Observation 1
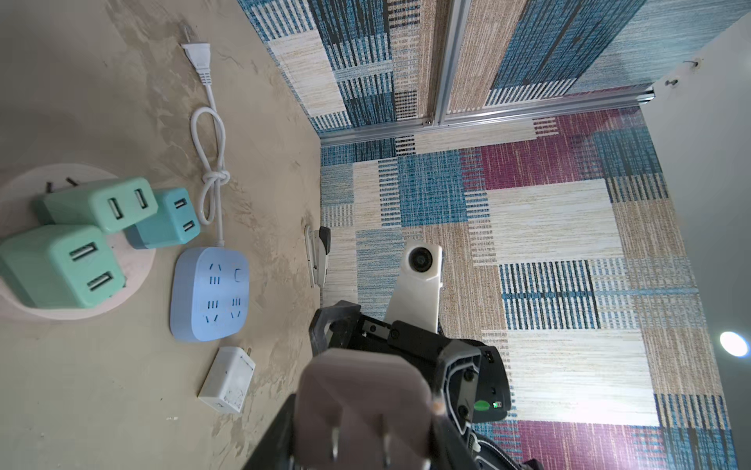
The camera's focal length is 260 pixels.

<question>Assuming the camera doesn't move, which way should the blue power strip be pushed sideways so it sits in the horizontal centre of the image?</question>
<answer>Right</answer>
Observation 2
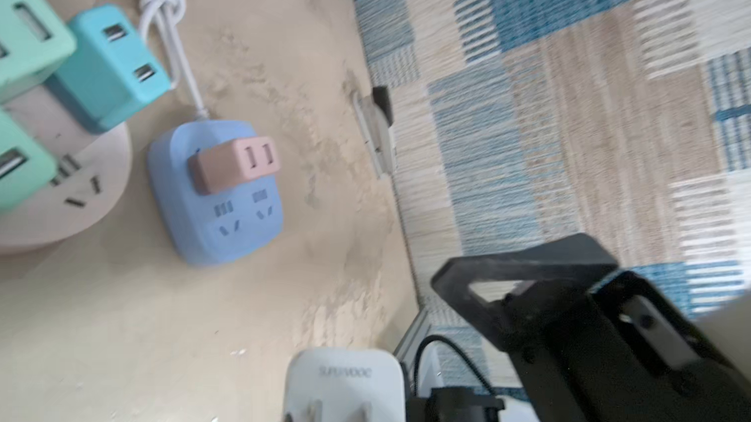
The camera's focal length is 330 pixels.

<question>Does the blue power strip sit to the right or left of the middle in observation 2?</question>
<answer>Left</answer>
